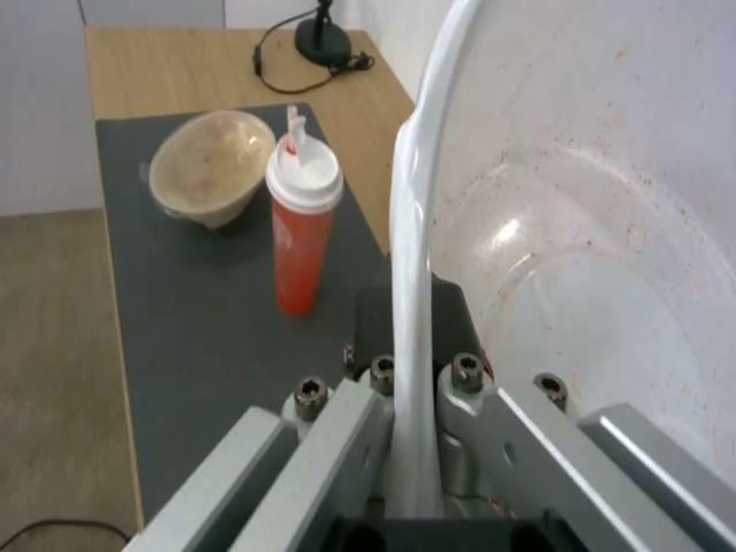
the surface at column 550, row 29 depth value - 6.0 in
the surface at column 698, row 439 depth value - 6.4 in
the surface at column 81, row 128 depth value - 49.5 in
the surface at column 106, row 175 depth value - 23.0 in
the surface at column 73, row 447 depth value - 41.2 in
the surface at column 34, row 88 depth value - 44.9 in
